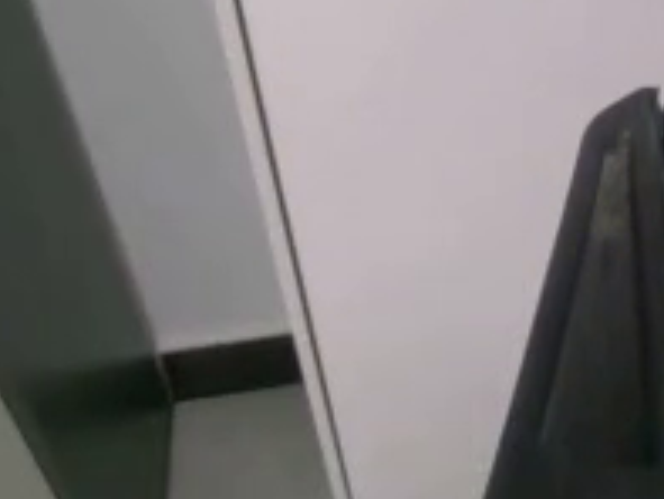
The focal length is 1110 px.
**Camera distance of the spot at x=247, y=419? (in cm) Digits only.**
111.4

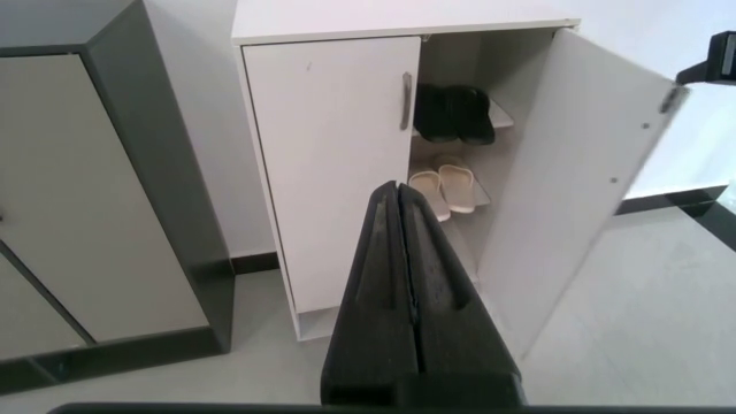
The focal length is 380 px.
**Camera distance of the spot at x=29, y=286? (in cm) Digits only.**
66.7

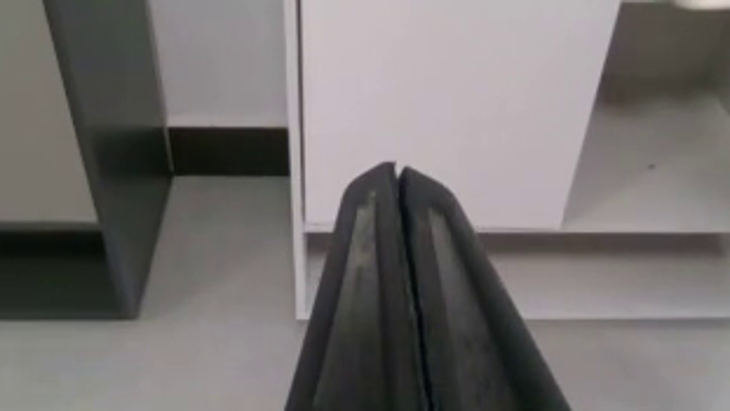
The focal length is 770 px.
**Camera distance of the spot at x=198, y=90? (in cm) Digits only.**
91.9

